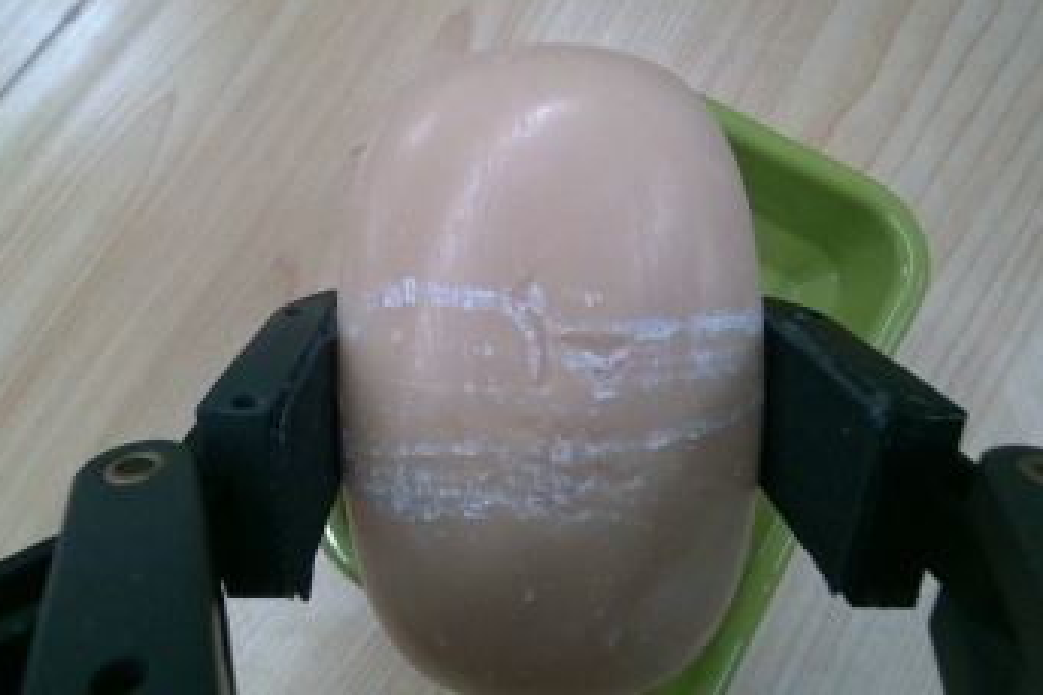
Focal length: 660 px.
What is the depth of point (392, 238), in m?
0.079
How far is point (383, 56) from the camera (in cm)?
19.8
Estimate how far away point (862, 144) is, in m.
0.181
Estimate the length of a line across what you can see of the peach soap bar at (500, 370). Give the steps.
Real size ≈ 5.4 cm
Endpoints: (338, 370), (762, 370)
Size in pixels = 762 - 338 = 424 px
